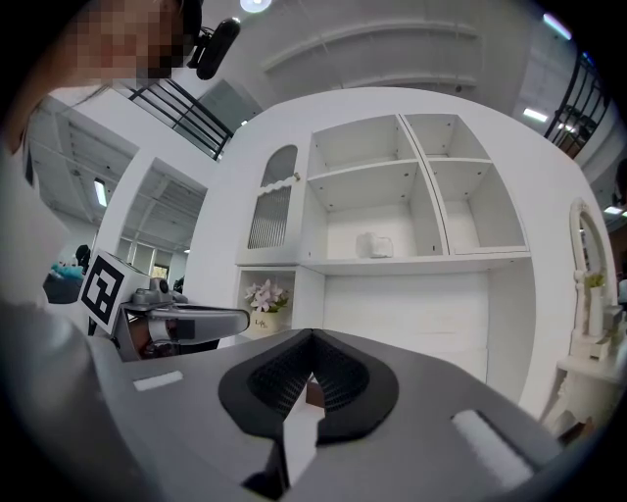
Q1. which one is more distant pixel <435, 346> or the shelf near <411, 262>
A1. pixel <435, 346>

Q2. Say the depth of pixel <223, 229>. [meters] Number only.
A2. 1.130

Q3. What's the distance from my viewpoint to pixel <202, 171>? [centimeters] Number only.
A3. 151.9

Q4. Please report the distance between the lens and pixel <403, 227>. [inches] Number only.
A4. 22.4

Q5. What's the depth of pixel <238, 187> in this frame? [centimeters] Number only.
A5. 122.3

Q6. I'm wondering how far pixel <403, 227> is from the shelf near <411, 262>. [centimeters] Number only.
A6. 30.8

